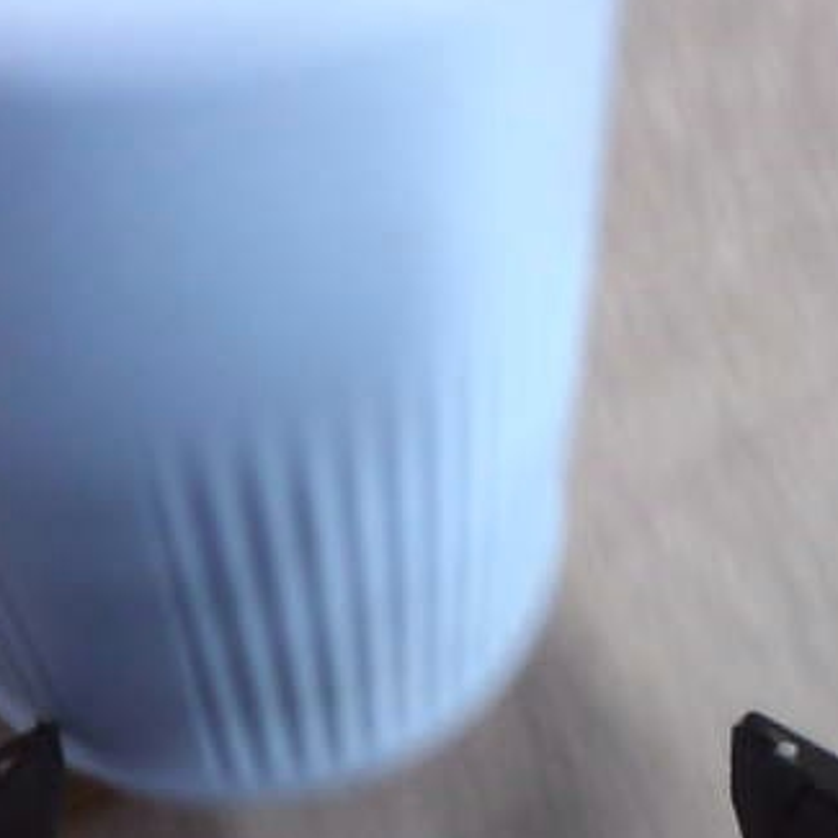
What movement along the gripper's own three axes takes its tips to the cup seen at 204,341, in centimetres?
left 1.6, then up 5.2, then back 2.2
